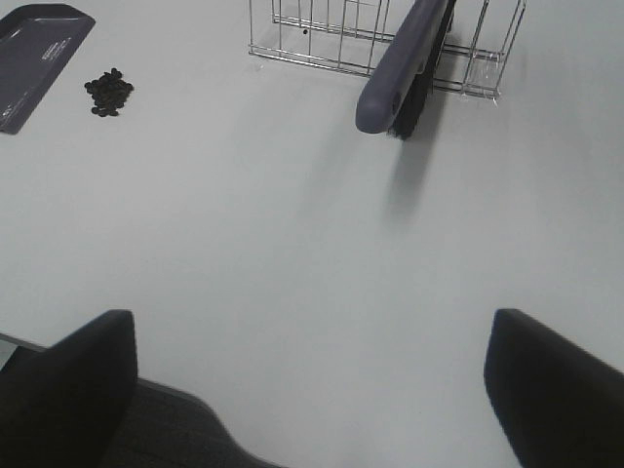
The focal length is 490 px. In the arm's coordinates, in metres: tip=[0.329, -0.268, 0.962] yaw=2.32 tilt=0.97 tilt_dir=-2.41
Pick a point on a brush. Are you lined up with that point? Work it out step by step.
Brush: pixel (406, 63)
Going straight down, the gripper lands: below the image
Offset right in the image ~ 0.078 m
Offset up in the image ~ 0.262 m
Image right, in the arm's axes = (cos(yaw), sin(yaw)) = (cos(2.32), sin(2.32)) = (-0.681, 0.732)
Image up, in the arm's axes = (-sin(yaw), cos(yaw)) = (-0.732, -0.681)
Move = offset right * image right + offset up * image up = 0.078 * (-0.681, 0.732) + 0.262 * (-0.732, -0.681) = (-0.245, -0.121) m
Target = tip + move = (0.329, -0.268) + (-0.245, -0.121) = (0.084, -0.389) m
Distance to move = sqrt((-0.245)**2 + (-0.121)**2) = 0.273 m
Lined up (within 0.02 m)? 0.273 >= 0.02, so no
